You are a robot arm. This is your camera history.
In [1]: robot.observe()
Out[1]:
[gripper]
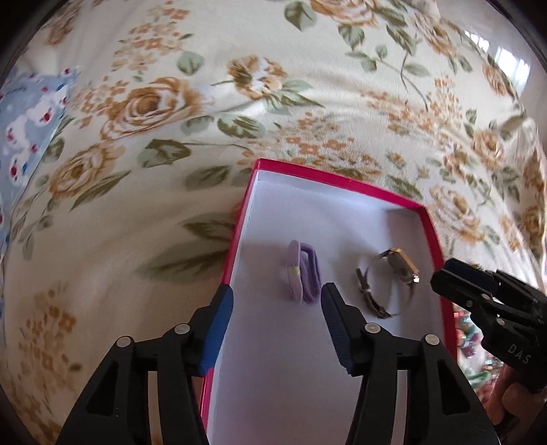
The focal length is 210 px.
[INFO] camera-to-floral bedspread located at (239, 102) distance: 0.282 m
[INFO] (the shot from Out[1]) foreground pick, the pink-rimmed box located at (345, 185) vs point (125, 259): Point (125, 259)
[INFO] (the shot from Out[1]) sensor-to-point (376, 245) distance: 0.197 m
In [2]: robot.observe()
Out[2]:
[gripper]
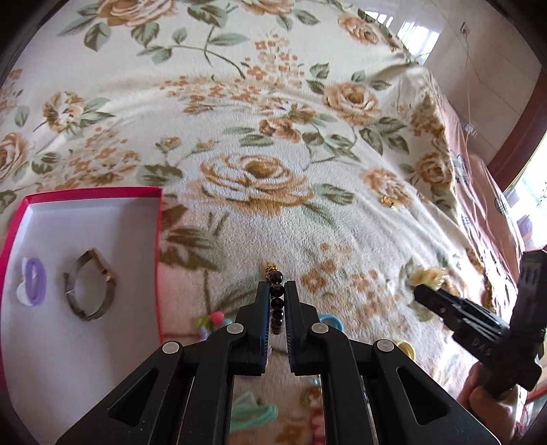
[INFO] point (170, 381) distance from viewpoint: 0.050 m
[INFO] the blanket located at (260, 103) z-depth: 0.373 m
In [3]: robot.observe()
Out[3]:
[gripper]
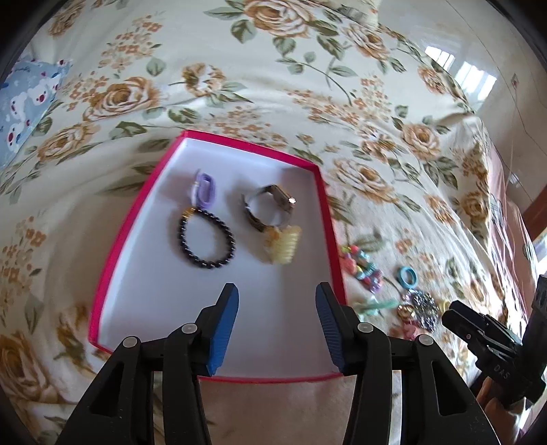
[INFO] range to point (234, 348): 0.155 m
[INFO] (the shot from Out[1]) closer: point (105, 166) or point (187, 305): Point (187, 305)
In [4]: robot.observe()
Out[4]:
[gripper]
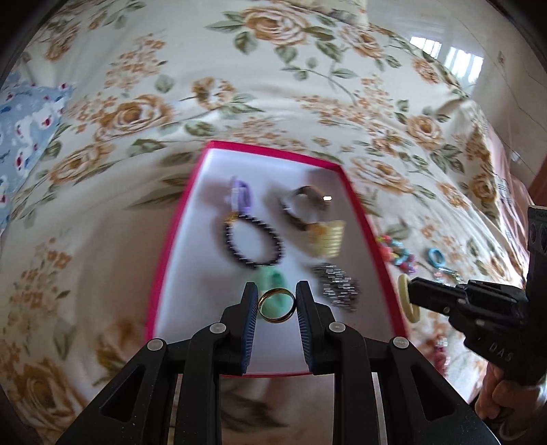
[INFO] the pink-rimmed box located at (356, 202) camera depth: 0.269 m
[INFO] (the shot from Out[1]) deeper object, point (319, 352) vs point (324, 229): Point (324, 229)
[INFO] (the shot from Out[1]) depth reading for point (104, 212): 0.177 m
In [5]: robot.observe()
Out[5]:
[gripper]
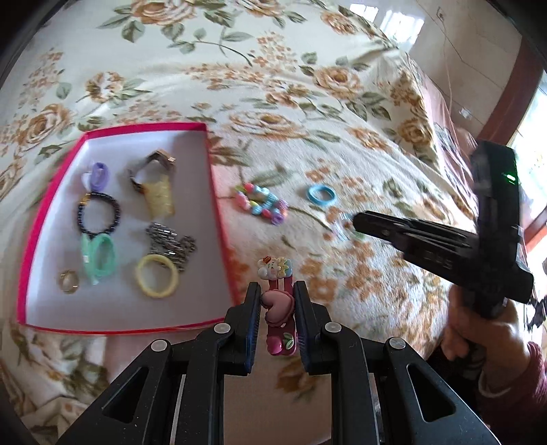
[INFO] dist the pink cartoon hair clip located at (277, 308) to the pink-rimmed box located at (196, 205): 0.149 m
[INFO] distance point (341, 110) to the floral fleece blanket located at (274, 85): 0.208 m
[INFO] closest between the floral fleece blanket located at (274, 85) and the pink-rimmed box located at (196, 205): The pink-rimmed box
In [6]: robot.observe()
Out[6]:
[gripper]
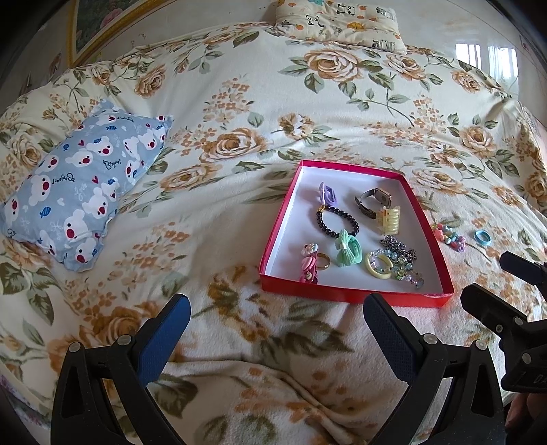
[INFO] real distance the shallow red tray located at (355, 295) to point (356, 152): 0.421 m
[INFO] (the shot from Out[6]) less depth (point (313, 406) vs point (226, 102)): Point (313, 406)
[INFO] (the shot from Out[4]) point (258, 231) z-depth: 0.225 m
